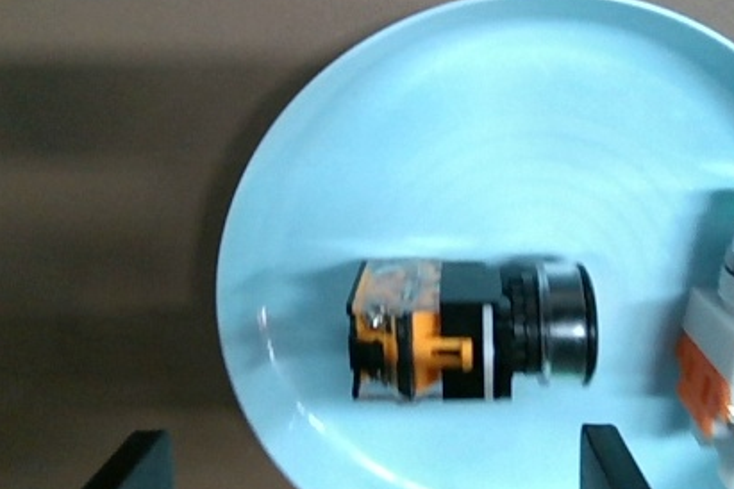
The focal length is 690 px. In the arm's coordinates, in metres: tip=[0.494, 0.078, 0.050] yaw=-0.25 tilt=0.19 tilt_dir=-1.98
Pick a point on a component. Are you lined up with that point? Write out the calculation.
Component: pixel (447, 329)
Going straight down, the gripper lands at: (387, 389)
Error right in the picture: about 0.016 m
Error up in the picture: about 0.018 m
Picture right, in the arm's axes = (cos(yaw), sin(yaw)) = (cos(-0.25), sin(-0.25)) = (0.969, -0.247)
Picture up, in the arm's axes = (-sin(yaw), cos(yaw)) = (0.247, 0.969)
Move = error right * picture right + error up * picture up = 0.016 * (0.969, -0.247) + 0.018 * (0.247, 0.969) = (0.020, 0.013) m
Target = tip + move = (0.494, 0.078) + (0.020, 0.013) = (0.514, 0.091) m
Distance to move = sqrt(0.020^2 + 0.013^2) = 0.024 m
Lined up (within 0.02 m)? 0.024 >= 0.02, so no
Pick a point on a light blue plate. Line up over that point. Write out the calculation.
Light blue plate: pixel (586, 127)
Going straight down, the gripper lands at: (387, 389)
Error right in the picture: about 0.058 m
Error up in the picture: about 0.063 m
Picture right, in the arm's axes = (cos(yaw), sin(yaw)) = (cos(-0.25), sin(-0.25)) = (0.969, -0.247)
Picture up, in the arm's axes = (-sin(yaw), cos(yaw)) = (0.247, 0.969)
Move = error right * picture right + error up * picture up = 0.058 * (0.969, -0.247) + 0.063 * (0.247, 0.969) = (0.072, 0.047) m
Target = tip + move = (0.494, 0.078) + (0.072, 0.047) = (0.566, 0.125) m
Distance to move = sqrt(0.072^2 + 0.047^2) = 0.086 m
Lined up already (within 0.02 m)? 0.086 >= 0.02, so no
